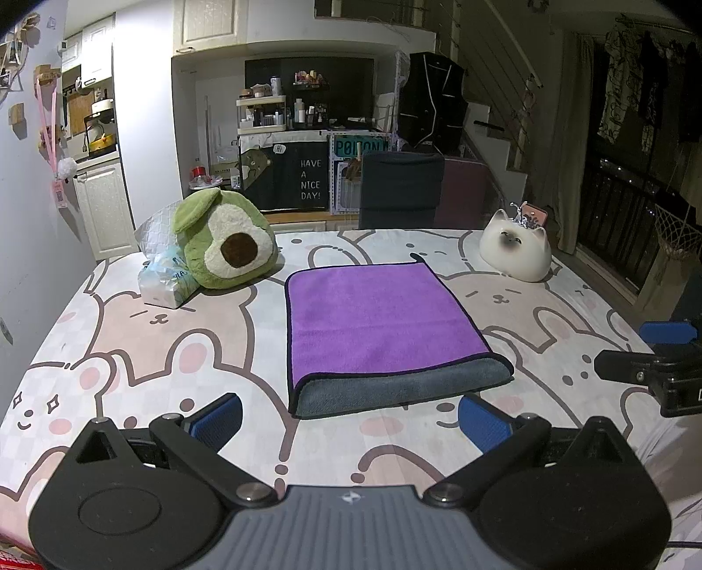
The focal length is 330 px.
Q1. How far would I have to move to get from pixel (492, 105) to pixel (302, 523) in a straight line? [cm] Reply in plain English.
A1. The distance from pixel (492, 105) to pixel (302, 523) is 259.4 cm.

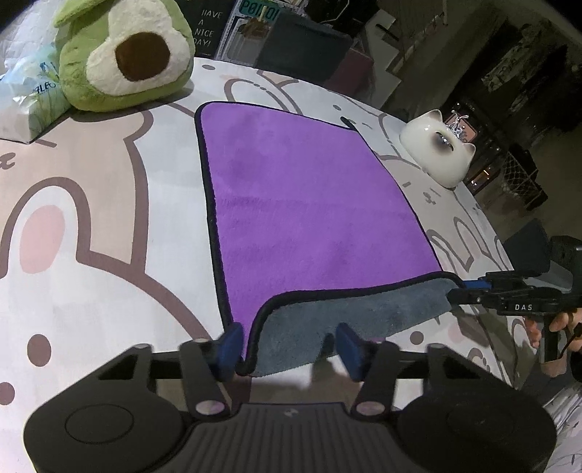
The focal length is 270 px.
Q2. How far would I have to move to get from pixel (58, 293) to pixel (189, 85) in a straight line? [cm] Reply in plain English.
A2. The distance from pixel (58, 293) to pixel (189, 85) is 32.9 cm.

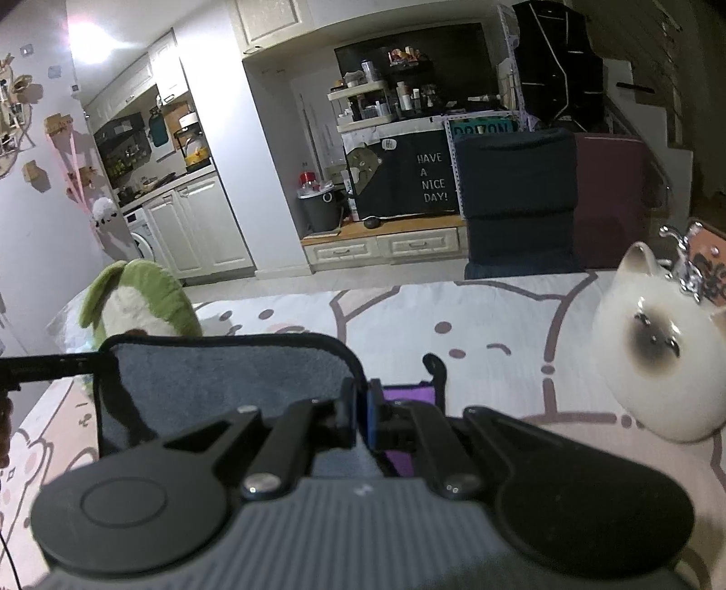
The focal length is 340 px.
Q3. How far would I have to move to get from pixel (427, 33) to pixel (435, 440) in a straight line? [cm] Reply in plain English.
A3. The distance from pixel (427, 33) to pixel (435, 440) is 226.2 cm.

